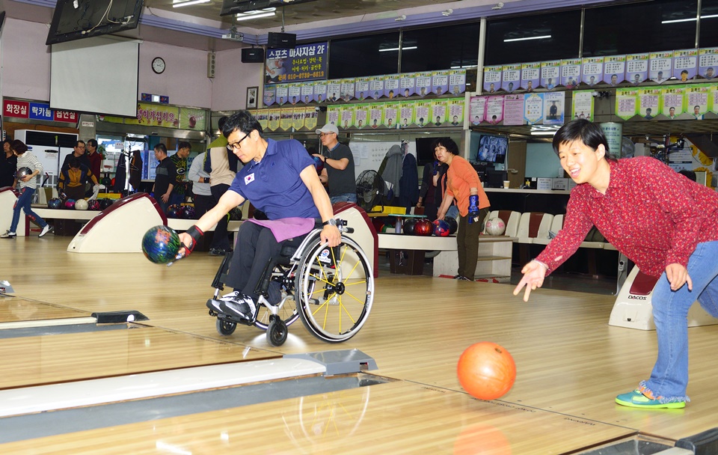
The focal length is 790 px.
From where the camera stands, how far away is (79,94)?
13.2 m

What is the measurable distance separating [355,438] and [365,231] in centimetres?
485

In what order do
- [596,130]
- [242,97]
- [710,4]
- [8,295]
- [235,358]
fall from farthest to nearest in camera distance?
[242,97], [710,4], [8,295], [235,358], [596,130]

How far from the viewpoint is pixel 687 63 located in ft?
30.1

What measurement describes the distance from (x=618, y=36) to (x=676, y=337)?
25.9 feet

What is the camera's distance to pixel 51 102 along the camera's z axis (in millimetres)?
12844

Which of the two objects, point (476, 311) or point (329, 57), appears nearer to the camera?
point (476, 311)

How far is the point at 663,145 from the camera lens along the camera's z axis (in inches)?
463

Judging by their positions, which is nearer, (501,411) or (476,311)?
(501,411)

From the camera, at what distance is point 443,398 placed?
9.39ft

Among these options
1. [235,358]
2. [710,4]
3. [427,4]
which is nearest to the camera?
[235,358]

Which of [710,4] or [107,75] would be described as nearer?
[710,4]

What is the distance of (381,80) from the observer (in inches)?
486

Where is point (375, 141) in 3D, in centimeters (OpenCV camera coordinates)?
(27, -137, 1252)

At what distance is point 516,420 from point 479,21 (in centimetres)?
942

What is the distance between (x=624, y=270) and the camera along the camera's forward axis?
7.81 m

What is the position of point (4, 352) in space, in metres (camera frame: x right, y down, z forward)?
(-1.48, 0.52, 3.29)

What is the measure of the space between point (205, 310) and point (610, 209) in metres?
2.82

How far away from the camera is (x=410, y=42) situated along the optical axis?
12102 millimetres

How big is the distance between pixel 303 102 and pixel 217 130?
244cm

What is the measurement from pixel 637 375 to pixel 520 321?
157 centimetres

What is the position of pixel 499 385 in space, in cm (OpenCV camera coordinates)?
(49, 55, 277)

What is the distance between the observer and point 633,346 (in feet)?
14.1
